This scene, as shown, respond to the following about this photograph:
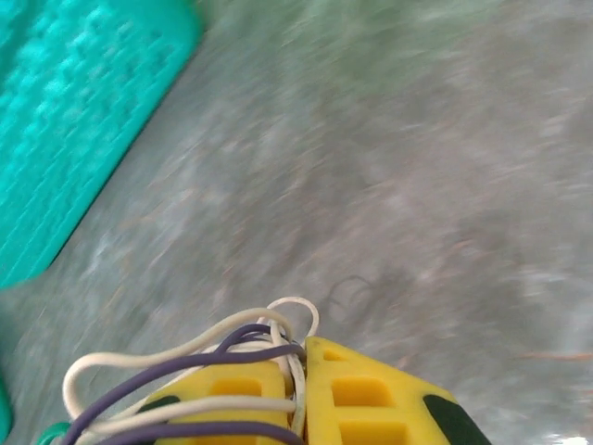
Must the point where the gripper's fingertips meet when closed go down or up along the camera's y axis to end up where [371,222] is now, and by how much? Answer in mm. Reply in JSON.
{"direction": "up", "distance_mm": 34}

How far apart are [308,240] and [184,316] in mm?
80

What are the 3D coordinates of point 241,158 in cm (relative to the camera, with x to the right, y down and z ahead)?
(-2.9, -2.9, 17.6)

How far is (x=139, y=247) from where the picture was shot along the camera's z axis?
0.664ft

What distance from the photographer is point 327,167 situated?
0.514ft

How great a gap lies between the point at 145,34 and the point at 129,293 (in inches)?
5.30

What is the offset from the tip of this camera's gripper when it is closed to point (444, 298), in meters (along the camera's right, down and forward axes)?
(0.053, -0.006, 0.041)

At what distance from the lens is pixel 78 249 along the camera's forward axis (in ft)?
0.736

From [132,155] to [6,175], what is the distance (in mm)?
68

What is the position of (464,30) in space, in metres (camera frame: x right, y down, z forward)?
(0.062, -0.072, 0.136)

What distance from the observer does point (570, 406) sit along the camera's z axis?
0.382 ft

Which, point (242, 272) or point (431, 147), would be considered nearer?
point (431, 147)

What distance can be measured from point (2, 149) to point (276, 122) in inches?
4.27

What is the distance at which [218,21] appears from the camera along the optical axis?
7.35 inches

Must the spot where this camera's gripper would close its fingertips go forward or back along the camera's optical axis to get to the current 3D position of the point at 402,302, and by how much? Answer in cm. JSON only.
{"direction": "forward", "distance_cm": 4.7}

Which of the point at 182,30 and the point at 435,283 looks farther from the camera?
the point at 182,30

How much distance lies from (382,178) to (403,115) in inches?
1.04

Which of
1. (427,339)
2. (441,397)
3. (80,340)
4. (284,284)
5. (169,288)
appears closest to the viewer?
(441,397)

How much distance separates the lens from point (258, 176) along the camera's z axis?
0.171 metres

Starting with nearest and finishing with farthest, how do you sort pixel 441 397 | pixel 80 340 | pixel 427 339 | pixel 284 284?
pixel 441 397
pixel 427 339
pixel 284 284
pixel 80 340

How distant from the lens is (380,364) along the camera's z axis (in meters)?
0.076

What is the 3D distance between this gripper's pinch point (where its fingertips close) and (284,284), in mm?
70

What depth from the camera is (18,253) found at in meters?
0.196

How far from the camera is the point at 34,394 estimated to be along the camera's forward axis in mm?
236

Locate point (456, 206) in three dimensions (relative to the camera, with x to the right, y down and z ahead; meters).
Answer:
(0.058, -0.005, 0.134)

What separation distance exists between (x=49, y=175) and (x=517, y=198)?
7.83 inches
